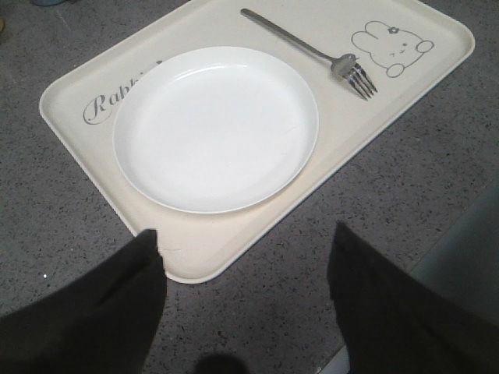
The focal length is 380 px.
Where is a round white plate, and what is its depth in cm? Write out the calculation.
Location: (217, 128)
Edges: (114, 130), (317, 130)
Size in pixels = 317 − 114 = 203 px
Actual size ≈ 18.3 cm
Distance = focal length × actual size ÷ size in pixels = 380 × 18.3 ÷ 203 = 34.3 cm
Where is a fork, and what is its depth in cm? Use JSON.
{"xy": [345, 68], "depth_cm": 37.8}
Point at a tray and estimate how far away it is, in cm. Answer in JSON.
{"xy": [199, 245], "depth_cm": 30.3}
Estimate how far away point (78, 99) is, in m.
0.392
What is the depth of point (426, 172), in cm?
32.0
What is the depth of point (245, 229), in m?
0.307
